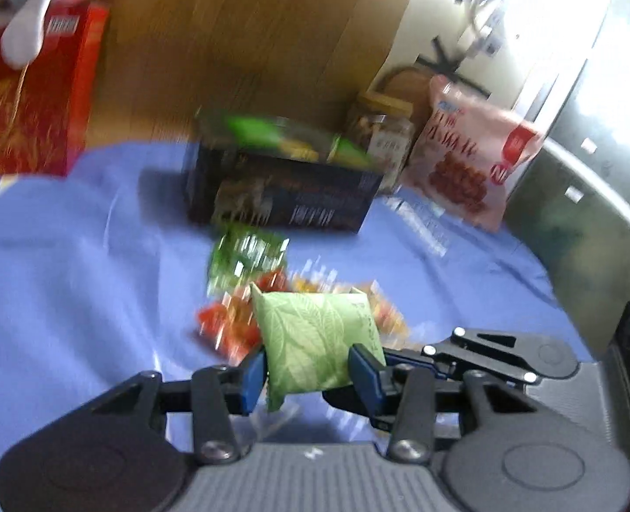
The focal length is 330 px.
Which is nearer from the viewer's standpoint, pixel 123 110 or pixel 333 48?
pixel 123 110

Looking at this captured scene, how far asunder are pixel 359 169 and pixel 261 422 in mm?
260

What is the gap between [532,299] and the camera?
1.462 ft

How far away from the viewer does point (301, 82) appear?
1.453 feet

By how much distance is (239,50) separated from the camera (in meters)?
0.377

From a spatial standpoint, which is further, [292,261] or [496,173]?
[496,173]

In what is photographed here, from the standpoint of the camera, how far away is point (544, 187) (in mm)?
593

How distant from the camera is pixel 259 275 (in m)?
0.265

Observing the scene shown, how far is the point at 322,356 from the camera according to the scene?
0.454 feet

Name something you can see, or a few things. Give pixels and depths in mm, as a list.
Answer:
- green packet [317,338]: 141 mm
- blue cloth [64,260]: 197 mm

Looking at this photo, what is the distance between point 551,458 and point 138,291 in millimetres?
243

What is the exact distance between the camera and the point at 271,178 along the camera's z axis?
0.973 feet

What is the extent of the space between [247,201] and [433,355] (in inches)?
8.43

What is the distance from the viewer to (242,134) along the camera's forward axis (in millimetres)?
357

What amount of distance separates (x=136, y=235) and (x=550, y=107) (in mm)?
825

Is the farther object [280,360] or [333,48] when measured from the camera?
[333,48]

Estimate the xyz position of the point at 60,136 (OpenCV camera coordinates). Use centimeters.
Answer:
(-27.0, -13.2, 25.0)

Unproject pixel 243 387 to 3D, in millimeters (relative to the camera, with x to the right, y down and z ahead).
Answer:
(-22, 41, 94)
